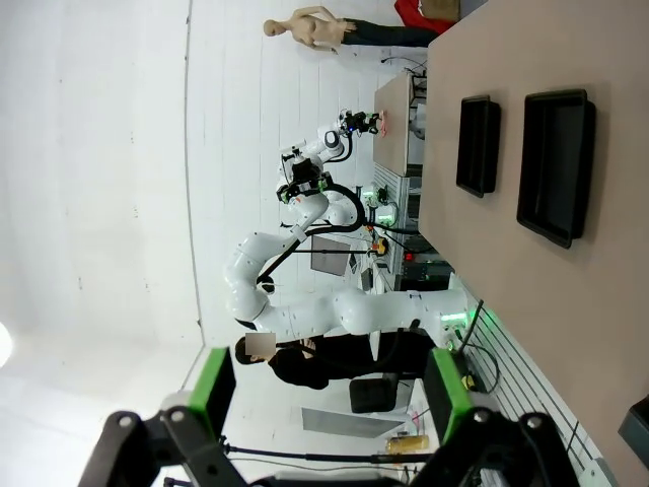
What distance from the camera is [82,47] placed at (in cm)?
275.8

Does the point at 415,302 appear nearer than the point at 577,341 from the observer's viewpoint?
No

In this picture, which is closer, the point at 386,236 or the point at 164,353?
the point at 386,236

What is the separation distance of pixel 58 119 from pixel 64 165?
52.9 cm

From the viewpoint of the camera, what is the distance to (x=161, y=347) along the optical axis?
12.088 ft

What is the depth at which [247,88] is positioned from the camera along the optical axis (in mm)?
3178

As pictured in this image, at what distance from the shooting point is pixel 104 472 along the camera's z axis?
0.227 feet

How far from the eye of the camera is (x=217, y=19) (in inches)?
115.52

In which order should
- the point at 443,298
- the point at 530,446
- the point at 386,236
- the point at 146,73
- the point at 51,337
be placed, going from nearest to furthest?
the point at 530,446 < the point at 443,298 < the point at 386,236 < the point at 146,73 < the point at 51,337

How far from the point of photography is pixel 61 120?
9.710ft

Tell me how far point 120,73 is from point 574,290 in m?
3.945

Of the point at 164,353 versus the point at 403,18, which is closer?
the point at 403,18

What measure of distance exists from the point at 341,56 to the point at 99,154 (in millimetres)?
2640

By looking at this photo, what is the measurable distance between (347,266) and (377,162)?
1.117 m

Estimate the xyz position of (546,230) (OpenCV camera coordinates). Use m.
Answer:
(0.288, -0.029, 0.410)

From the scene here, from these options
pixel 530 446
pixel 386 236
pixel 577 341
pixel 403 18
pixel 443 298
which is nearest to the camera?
pixel 530 446

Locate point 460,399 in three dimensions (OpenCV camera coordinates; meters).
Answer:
(0.042, 0.044, 0.099)

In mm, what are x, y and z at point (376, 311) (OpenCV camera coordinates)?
(146, 164, 998)

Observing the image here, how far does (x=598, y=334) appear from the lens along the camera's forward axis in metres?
0.326

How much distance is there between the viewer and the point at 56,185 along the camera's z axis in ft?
10.349

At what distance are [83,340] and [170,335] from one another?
1106 millimetres

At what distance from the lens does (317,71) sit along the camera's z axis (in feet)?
10.515

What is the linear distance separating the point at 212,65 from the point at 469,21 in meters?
3.096
